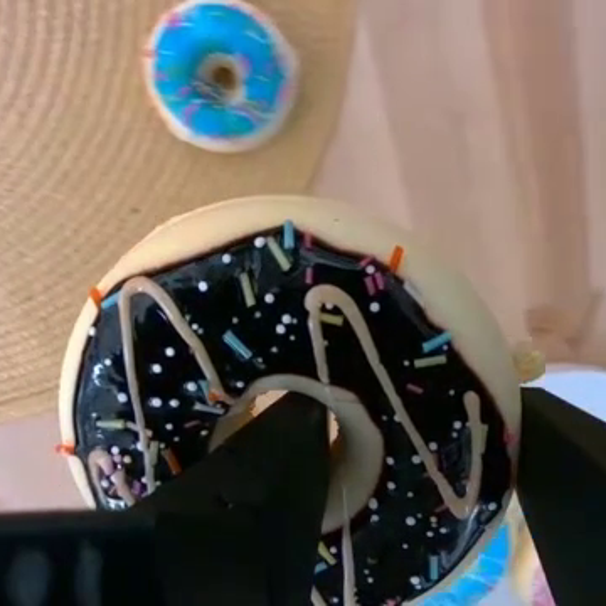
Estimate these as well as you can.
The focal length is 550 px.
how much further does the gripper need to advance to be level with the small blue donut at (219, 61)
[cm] 10.0 centimetres
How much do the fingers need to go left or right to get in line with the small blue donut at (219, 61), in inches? left 2.4 inches
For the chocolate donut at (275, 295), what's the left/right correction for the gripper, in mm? left 25 millimetres
